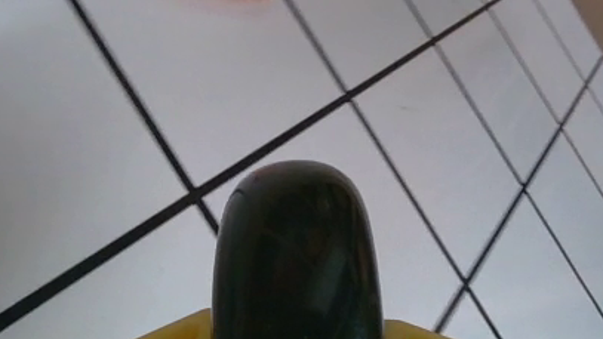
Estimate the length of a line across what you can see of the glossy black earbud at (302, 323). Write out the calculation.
Physical size ≈ 1.9 cm
Opposite edges: (214, 323), (382, 323)
Size in pixels = 382 − 214 = 168 px
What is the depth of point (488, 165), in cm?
32.1
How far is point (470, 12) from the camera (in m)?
0.39
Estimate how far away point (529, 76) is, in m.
0.41
